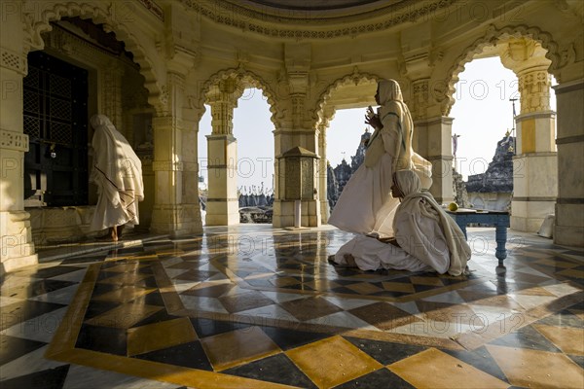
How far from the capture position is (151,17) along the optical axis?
688cm

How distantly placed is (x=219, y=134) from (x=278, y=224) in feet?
12.9

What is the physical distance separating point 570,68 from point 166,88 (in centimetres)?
824

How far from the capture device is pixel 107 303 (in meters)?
2.69

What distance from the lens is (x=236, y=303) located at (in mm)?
2676

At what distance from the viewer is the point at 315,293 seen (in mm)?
2963

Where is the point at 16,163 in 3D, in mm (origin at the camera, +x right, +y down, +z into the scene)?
(-3532, -392, 4117)

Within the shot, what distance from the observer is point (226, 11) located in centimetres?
834

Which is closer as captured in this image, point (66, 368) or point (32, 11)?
point (66, 368)

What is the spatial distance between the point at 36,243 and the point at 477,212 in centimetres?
717

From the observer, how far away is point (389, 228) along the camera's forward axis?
179 inches

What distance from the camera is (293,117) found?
9.83 metres

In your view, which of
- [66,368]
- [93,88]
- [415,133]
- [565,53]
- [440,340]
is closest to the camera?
[66,368]

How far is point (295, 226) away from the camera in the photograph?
363 inches

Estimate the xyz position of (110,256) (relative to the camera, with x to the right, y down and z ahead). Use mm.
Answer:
(-2732, 930, 4840)

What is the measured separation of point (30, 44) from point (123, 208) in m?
2.78

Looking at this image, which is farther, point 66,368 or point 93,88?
point 93,88

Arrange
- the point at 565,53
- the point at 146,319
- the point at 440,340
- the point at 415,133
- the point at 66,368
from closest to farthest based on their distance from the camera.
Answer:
1. the point at 66,368
2. the point at 440,340
3. the point at 146,319
4. the point at 565,53
5. the point at 415,133

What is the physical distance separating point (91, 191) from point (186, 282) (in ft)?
17.0

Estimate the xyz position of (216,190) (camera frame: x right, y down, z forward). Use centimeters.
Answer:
(-256, -15, 1091)

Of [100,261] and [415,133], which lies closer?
[100,261]

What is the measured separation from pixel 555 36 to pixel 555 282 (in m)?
5.42

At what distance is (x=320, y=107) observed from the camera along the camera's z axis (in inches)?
388
